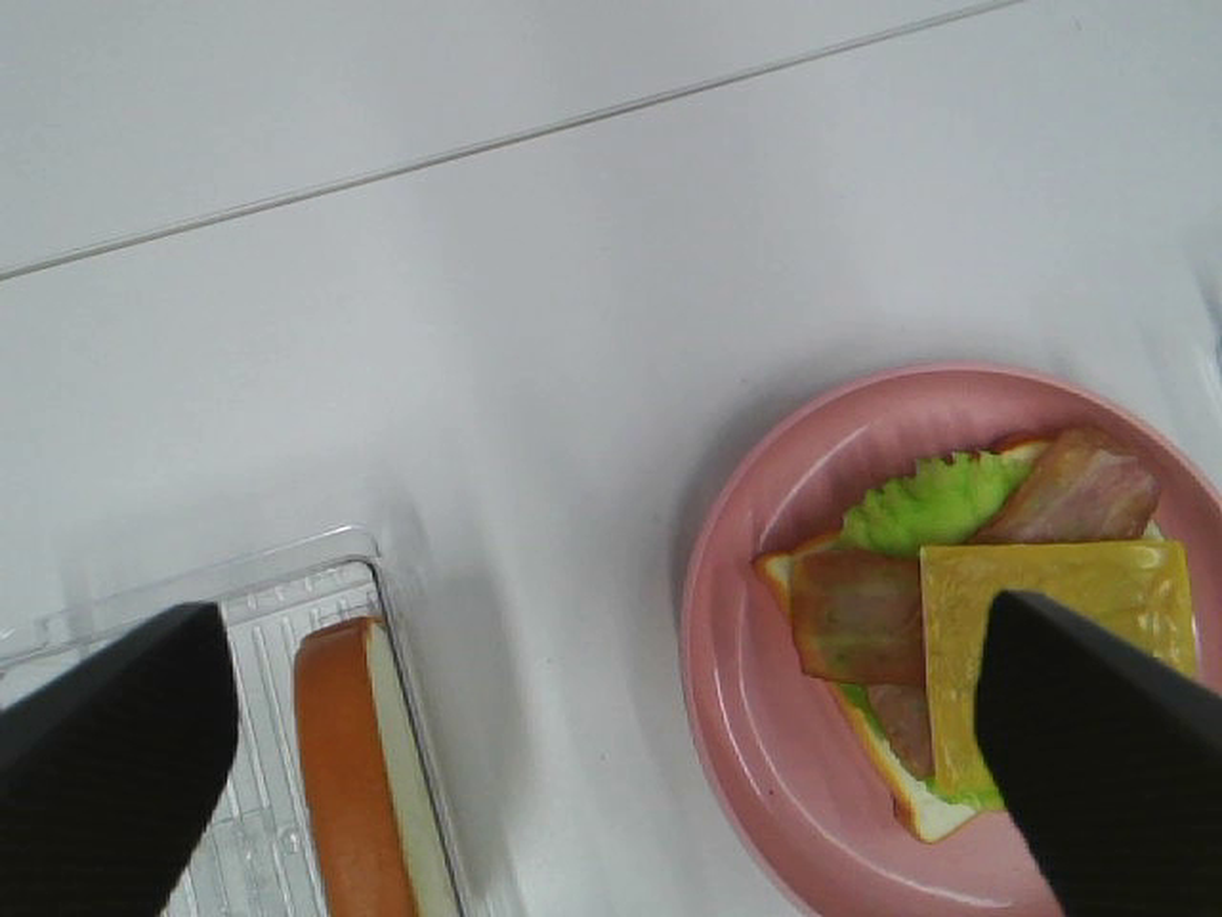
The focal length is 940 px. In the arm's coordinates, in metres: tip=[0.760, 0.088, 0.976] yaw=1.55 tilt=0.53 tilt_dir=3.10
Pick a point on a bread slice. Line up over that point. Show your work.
Bread slice: at (363, 774)
Going straight down, the gripper lands at: (584, 602)
Offset right in the image ≈ -0.052 m
Offset up in the image ≈ -0.035 m
Image right, in the arm's axes = (cos(yaw), sin(yaw)) = (cos(1.55), sin(1.55)) = (0.021, 1.000)
Image up, in the arm's axes = (-sin(yaw), cos(yaw)) = (-1.000, 0.021)
Move = offset right × image right + offset up × image up = -0.052 × (0.021, 1.000) + (-0.035) × (-1.000, 0.021) = (0.034, -0.053) m
New position = tip + move = (0.760, 0.088) + (0.034, -0.053) = (0.794, 0.035) m
Distance to move = √(0.034² + (-0.053)²) = 0.063 m
Lined up to begin with (within 0.02 m)? 0.063 ≥ 0.02, so no
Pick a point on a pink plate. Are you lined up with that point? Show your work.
Pink plate: at (795, 782)
Going straight down, the gripper lands at: (584, 602)
Offset right in the image ≈ 0.077 m
Offset up in the image ≈ -0.061 m
Image right, in the arm's axes = (cos(yaw), sin(yaw)) = (cos(1.55), sin(1.55)) = (0.021, 1.000)
Image up, in the arm's axes = (-sin(yaw), cos(yaw)) = (-1.000, 0.021)
Move = offset right × image right + offset up × image up = 0.077 × (0.021, 1.000) + (-0.061) × (-1.000, 0.021) = (0.063, 0.076) m
New position = tip + move = (0.760, 0.088) + (0.063, 0.076) = (0.823, 0.164) m
Distance to move = √(0.063² + 0.076²) = 0.099 m
Lined up (within 0.02 m)? 0.099 ≥ 0.02, so no
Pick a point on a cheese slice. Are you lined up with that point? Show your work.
Cheese slice: at (1127, 583)
Going straight down, the gripper lands at: (584, 602)
Offset right in the image ≈ 0.184 m
Offset up in the image ≈ 0.012 m
Image right, in the arm's axes = (cos(yaw), sin(yaw)) = (cos(1.55), sin(1.55)) = (0.021, 1.000)
Image up, in the arm's axes = (-sin(yaw), cos(yaw)) = (-1.000, 0.021)
Move = offset right × image right + offset up × image up = 0.184 × (0.021, 1.000) + 0.012 × (-1.000, 0.021) = (-0.008, 0.184) m
New position = tip + move = (0.760, 0.088) + (-0.008, 0.184) = (0.752, 0.272) m
Distance to move = √((-0.008)² + 0.184²) = 0.184 m
Lined up (within 0.02 m)? 0.184 ≥ 0.02, so no
